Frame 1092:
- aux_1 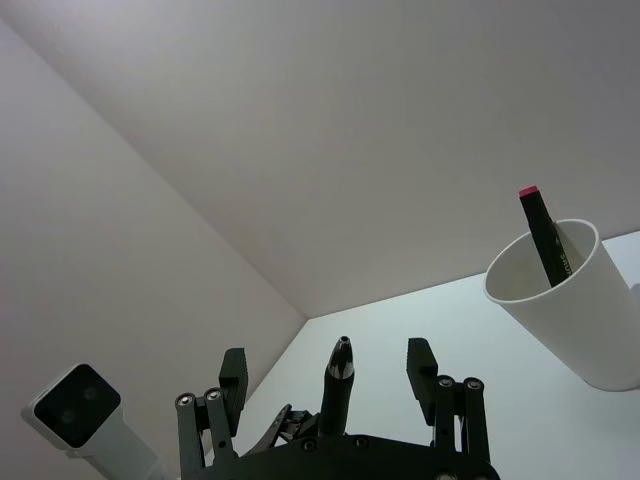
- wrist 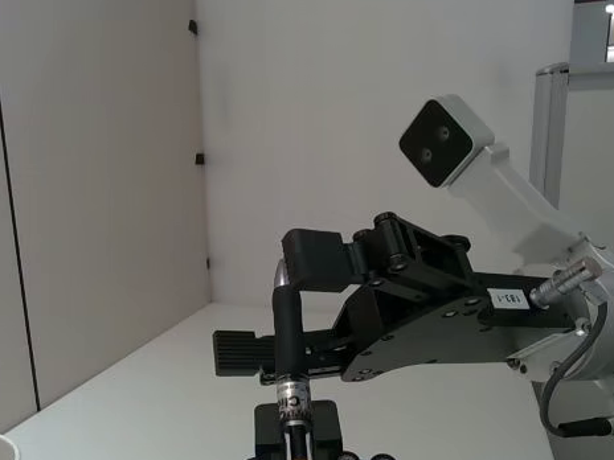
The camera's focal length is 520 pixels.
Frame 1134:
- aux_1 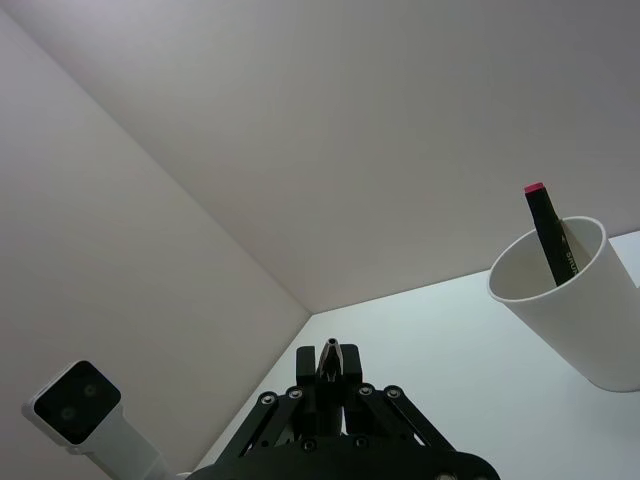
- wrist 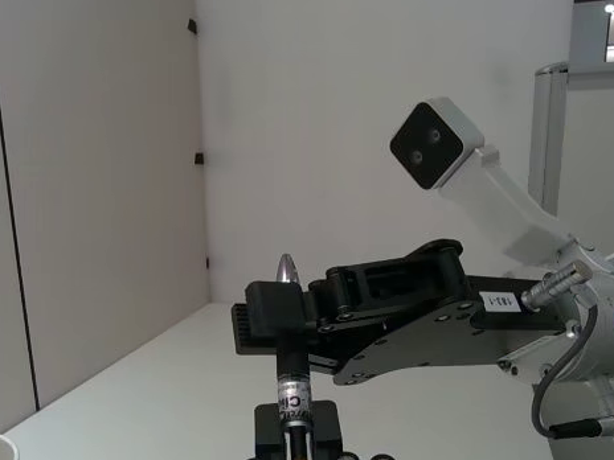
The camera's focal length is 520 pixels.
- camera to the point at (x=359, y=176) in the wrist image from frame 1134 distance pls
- 797 mm.
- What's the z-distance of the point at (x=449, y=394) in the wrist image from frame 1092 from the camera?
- I'd say 610 mm.
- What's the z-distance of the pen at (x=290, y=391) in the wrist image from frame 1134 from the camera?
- 169 mm, roughly.
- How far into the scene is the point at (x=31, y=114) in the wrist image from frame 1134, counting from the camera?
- Its depth is about 511 mm.
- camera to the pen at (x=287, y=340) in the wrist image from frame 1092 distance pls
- Approximately 182 mm.
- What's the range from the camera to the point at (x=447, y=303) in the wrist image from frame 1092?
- About 211 mm from the camera.
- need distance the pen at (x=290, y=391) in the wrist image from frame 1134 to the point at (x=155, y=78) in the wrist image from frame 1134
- approx 642 mm
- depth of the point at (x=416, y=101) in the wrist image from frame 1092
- 753 mm.
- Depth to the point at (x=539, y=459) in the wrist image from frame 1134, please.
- Roughly 487 mm.
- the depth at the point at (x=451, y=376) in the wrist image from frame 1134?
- 656 mm, roughly.
